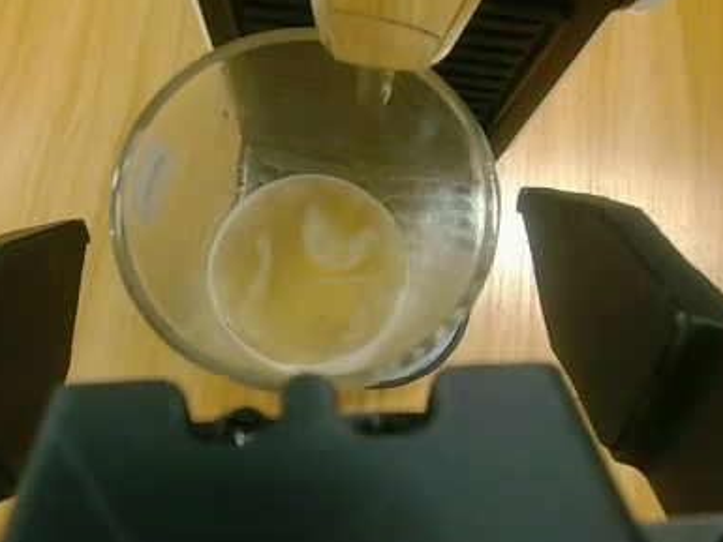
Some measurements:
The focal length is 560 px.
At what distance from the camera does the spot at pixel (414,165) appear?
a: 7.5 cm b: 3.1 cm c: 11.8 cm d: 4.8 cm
c

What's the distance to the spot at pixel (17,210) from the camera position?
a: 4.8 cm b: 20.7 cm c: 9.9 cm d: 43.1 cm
b

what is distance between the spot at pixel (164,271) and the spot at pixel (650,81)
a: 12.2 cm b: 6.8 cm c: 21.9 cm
c

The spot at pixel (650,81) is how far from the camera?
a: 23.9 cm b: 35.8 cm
a

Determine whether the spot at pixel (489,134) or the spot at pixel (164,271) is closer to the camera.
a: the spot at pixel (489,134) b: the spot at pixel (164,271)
b

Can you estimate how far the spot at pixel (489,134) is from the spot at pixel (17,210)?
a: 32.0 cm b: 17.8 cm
b

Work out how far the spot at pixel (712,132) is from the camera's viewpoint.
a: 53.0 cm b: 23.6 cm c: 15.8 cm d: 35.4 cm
b

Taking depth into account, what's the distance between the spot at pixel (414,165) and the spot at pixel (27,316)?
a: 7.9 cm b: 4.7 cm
a

